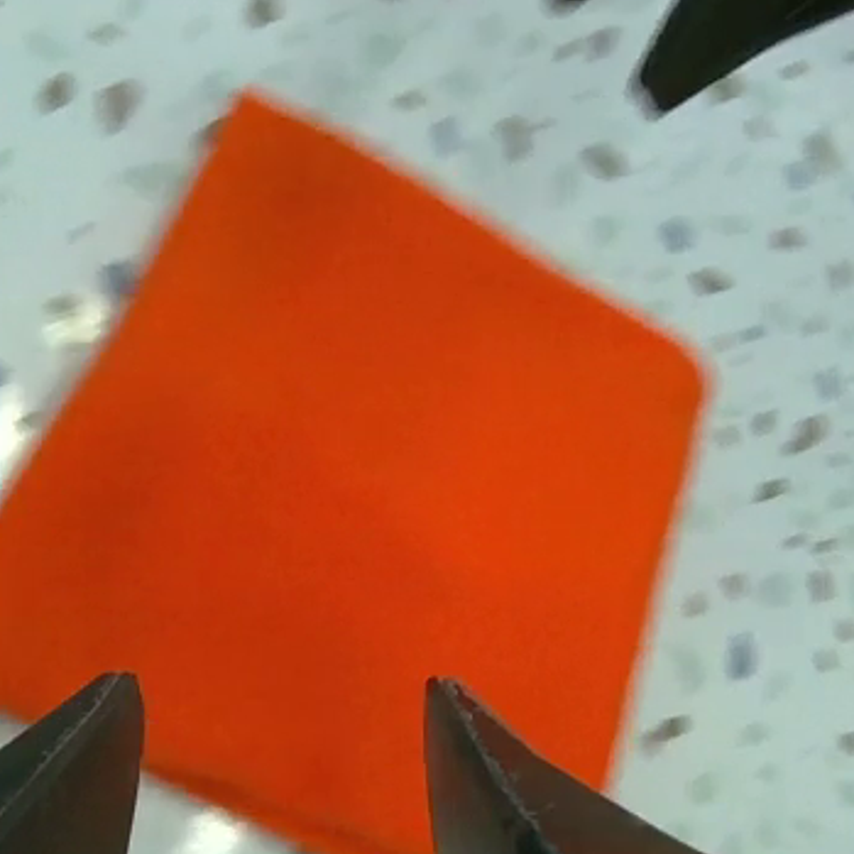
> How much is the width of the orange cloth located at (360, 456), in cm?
My estimate is 21.9 cm.
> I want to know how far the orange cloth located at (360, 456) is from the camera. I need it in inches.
12.8 in, roughly.
